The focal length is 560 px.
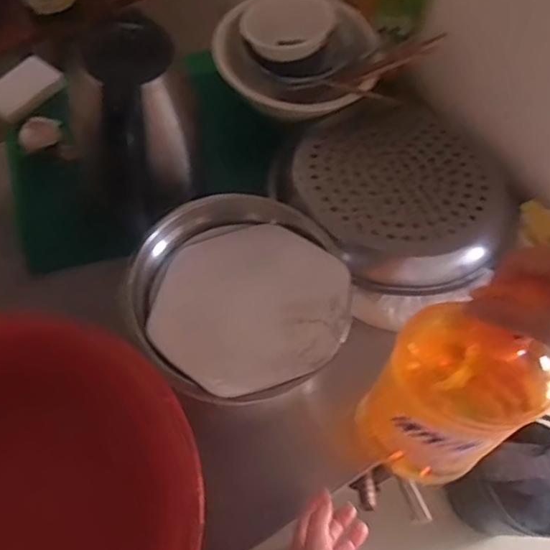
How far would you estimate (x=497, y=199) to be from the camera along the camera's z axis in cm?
69.0

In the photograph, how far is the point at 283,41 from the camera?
28.73 inches

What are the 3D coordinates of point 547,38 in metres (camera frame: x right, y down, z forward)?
(0.362, -0.315, 0.792)

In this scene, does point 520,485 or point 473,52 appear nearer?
point 473,52

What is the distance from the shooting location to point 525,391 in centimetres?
49.1

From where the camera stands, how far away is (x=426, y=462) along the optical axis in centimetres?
55.2

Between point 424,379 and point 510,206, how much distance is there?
1.121 feet

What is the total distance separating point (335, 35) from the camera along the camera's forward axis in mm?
766

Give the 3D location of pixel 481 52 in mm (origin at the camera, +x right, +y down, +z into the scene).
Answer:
(306, -332, 879)

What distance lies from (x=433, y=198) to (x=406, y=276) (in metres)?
0.11

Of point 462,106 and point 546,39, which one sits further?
point 462,106

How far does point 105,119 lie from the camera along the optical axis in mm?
506

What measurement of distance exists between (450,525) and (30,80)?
132.8 centimetres

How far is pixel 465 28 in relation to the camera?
867 mm

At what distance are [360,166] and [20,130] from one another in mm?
427

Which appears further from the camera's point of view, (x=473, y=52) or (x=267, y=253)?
(x=473, y=52)

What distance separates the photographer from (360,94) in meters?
0.72

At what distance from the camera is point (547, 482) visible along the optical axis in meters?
1.18

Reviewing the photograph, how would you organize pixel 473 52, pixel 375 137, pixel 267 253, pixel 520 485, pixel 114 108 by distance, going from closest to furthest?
1. pixel 114 108
2. pixel 267 253
3. pixel 375 137
4. pixel 473 52
5. pixel 520 485

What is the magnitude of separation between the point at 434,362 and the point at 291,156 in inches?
13.72

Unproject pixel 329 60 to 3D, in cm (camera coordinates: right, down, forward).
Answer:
(7.3, -28.9, 78.3)

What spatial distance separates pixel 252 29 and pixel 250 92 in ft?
0.29

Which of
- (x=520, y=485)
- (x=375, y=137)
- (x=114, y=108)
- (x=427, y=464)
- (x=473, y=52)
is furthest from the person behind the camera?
(x=520, y=485)
